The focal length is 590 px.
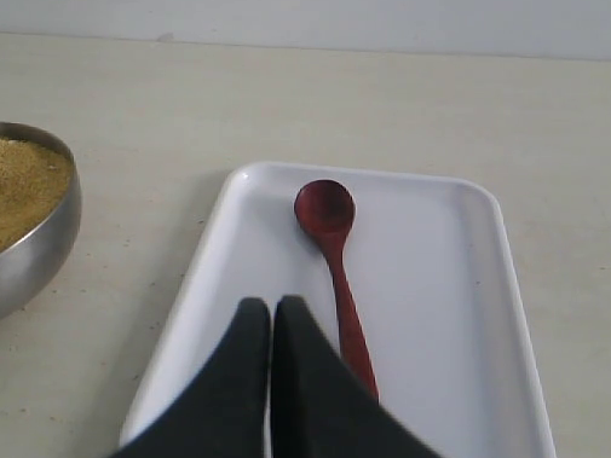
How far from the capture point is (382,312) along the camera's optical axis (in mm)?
362

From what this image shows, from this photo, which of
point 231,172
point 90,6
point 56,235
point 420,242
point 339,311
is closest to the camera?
point 56,235

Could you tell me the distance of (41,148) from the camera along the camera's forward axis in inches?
14.51

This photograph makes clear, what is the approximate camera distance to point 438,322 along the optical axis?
0.358 metres

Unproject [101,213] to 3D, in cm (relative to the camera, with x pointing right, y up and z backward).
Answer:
(-14.7, 1.1, -42.5)

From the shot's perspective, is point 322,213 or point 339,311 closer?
point 339,311

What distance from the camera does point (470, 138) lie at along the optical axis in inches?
20.30

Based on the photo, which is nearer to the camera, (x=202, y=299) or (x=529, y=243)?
(x=202, y=299)

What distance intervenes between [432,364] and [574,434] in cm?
7.2

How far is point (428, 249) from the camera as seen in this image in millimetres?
405

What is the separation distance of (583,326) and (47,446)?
0.968 feet

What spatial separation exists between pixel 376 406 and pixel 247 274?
0.303 m

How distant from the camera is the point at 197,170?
0.469 meters

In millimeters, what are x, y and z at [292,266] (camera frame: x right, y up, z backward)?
(-9, -24, -388)

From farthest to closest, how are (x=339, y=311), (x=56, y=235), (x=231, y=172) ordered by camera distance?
(x=231, y=172) → (x=339, y=311) → (x=56, y=235)

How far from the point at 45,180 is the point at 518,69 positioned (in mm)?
484

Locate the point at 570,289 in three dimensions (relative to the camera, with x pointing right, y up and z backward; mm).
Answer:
(163, -36, -382)

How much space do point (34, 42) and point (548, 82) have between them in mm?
554

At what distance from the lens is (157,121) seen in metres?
0.525

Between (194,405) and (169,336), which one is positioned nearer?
(194,405)

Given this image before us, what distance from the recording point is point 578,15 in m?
0.605

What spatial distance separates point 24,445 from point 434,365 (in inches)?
8.30

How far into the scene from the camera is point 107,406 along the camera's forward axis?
1.014 feet
